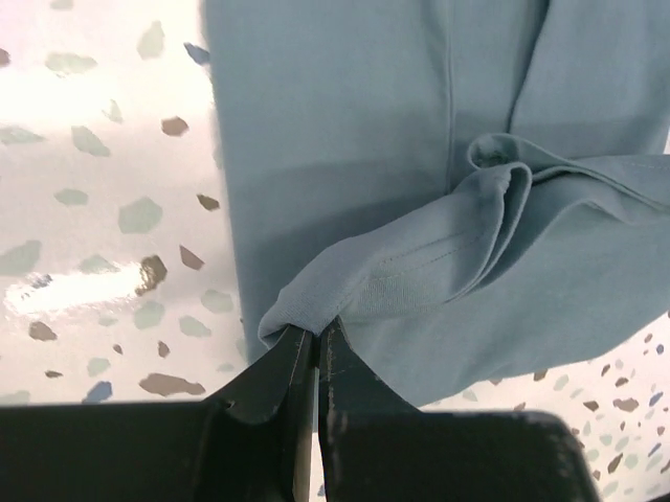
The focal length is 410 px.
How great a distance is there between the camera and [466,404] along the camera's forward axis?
0.896 ft

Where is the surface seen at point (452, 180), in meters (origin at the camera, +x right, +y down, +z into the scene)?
(0.059, -0.039, 0.217)

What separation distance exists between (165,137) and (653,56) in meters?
0.268

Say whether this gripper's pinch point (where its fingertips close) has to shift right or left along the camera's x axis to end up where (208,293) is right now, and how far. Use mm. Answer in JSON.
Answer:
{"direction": "left", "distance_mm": 57}

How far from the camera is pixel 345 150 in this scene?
0.200 m

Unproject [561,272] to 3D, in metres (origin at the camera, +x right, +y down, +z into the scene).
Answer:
(0.122, 0.010, 0.224)

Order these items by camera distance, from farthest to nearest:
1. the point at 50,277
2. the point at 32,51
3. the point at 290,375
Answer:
the point at 50,277
the point at 32,51
the point at 290,375

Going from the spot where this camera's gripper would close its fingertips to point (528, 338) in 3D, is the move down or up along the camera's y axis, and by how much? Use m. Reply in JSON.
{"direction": "down", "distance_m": 0.025}

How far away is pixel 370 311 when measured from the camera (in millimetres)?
165

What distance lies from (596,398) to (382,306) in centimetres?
25.3

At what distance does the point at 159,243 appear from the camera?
186 mm

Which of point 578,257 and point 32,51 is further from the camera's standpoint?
point 578,257

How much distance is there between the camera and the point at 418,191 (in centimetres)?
21.6

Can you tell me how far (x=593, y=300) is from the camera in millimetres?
240

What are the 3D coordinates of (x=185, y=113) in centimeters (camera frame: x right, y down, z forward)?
(-6.7, -6.1, 17.5)

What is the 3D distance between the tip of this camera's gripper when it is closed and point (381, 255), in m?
0.035

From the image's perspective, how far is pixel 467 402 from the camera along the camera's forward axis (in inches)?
10.74

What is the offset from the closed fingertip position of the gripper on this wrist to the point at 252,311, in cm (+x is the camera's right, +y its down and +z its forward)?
(-3.7, 0.5, 6.0)

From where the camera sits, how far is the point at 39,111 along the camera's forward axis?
0.521 feet

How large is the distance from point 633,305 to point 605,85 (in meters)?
0.133

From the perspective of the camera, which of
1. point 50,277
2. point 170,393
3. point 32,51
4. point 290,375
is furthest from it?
point 170,393

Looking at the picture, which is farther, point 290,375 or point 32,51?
point 32,51

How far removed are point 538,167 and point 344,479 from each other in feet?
0.655

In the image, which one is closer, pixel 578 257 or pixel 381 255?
pixel 381 255

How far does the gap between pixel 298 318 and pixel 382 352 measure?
0.083 meters

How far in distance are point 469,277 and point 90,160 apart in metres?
0.168

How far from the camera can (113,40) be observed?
6.30 inches
